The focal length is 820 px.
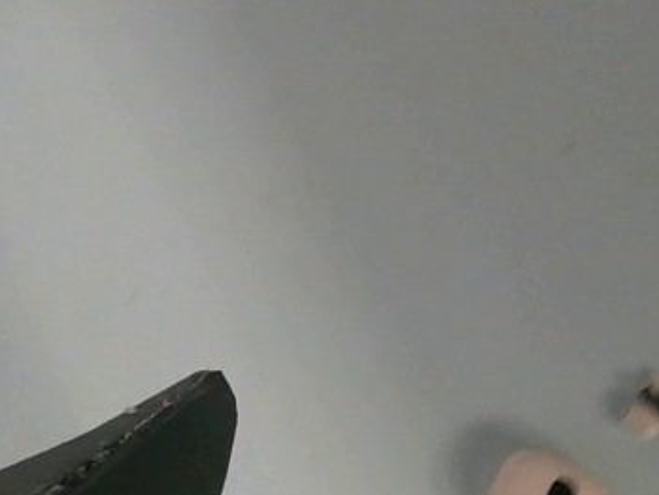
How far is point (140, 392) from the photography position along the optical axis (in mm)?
379

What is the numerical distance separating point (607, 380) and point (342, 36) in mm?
209

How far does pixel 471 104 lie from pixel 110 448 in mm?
313

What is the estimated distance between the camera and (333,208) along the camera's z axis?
389 millimetres

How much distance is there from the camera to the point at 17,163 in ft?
1.308

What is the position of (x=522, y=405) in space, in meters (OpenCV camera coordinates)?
(0.091, 0.074, 0.369)

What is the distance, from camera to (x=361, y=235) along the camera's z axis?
1.266ft

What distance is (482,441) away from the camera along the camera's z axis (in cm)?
36.7

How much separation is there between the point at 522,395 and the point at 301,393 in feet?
0.335

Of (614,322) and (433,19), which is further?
(433,19)

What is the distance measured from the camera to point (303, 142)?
39.5 cm

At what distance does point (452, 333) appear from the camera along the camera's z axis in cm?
37.6

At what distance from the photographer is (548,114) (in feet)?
1.284

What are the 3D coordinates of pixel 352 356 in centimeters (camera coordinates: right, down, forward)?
(1.2, 5.0, 37.7)

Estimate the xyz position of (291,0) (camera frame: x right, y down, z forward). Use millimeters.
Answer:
(-16, -119, 406)

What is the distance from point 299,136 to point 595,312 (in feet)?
0.538

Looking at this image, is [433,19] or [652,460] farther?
[433,19]

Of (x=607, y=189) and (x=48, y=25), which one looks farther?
(x=48, y=25)

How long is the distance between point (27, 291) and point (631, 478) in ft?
0.947

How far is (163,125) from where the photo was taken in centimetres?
39.9

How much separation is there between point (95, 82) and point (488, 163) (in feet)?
0.613
